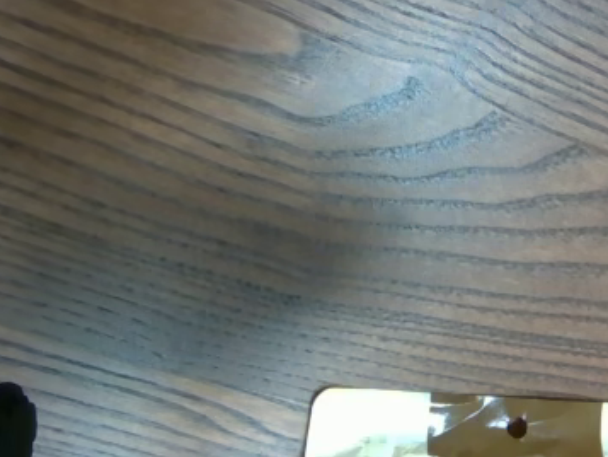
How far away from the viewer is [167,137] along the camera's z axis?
17.3 centimetres

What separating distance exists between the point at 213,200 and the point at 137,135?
1.22 inches

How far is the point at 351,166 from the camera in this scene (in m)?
0.181

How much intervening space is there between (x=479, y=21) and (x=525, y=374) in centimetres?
12.9

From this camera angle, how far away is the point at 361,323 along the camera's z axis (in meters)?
0.196

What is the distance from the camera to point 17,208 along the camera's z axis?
175mm

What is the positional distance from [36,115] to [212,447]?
5.09 inches

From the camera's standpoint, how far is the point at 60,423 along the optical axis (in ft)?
0.645

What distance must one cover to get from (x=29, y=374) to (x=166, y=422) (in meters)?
0.049

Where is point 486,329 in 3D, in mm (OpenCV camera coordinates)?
(67, 37, 202)

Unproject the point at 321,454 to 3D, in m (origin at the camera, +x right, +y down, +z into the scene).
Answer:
(0.006, 0.085, 0.209)

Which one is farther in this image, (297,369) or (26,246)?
(297,369)

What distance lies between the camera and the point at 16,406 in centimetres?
9.1

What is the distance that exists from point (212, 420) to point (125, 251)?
0.228ft

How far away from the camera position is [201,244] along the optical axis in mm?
184

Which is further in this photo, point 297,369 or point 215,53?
point 297,369

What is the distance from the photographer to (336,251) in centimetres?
18.8

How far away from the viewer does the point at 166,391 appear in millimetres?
197

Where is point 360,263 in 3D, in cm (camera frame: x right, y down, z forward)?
(1.9, 1.2, 19.0)

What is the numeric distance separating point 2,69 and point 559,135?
6.98 inches
